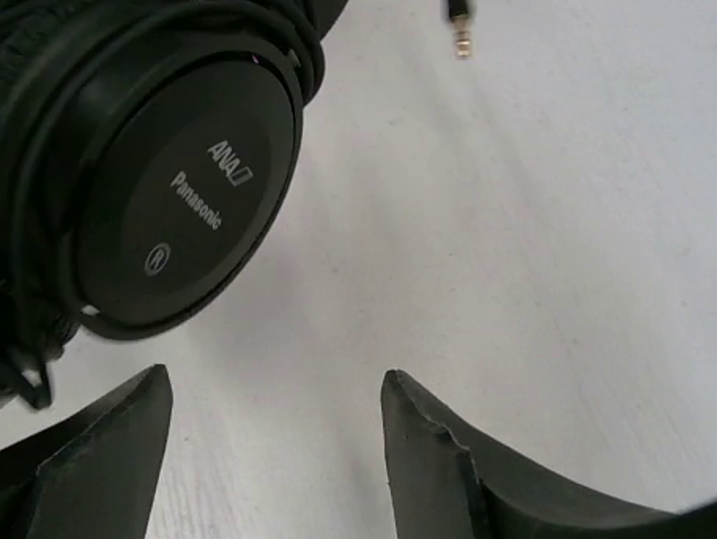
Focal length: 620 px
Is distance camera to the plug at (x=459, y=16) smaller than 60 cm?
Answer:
Yes
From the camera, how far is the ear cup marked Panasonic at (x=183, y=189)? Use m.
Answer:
Around 0.123 m
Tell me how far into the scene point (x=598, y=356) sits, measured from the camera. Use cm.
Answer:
Around 29.7 cm
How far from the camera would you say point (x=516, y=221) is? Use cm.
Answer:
Around 32.0 cm
